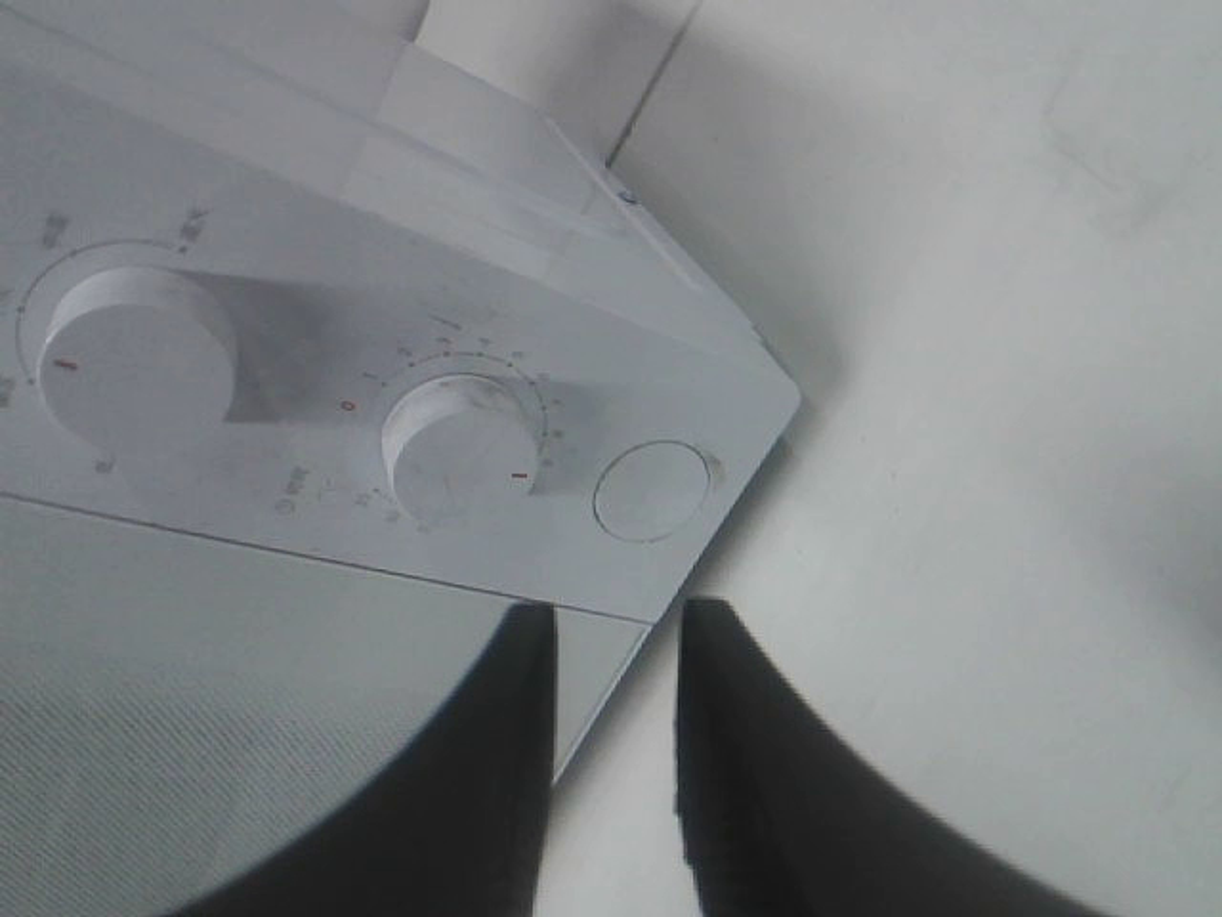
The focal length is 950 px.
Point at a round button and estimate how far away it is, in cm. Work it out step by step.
Pixel: (655, 486)
Endpoints: (605, 530), (696, 451)
Size in pixels = √((696 − 605)² + (530 − 451)²) = 121 px
Actual size ≈ 3.5 cm
Depth = focal length × actual size ÷ size in pixels = 950 × 3.5 ÷ 121 = 27.5 cm
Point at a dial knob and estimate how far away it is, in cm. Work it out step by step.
Pixel: (461, 447)
Endpoints: (384, 458), (533, 432)
Size in pixels = √((533 − 384)² + (458 − 432)²) = 151 px
Actual size ≈ 3.6 cm
Depth = focal length × actual size ÷ size in pixels = 950 × 3.6 ÷ 151 = 22.6 cm
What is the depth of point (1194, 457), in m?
0.193
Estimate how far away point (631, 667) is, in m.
0.335
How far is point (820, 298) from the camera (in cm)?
30.8
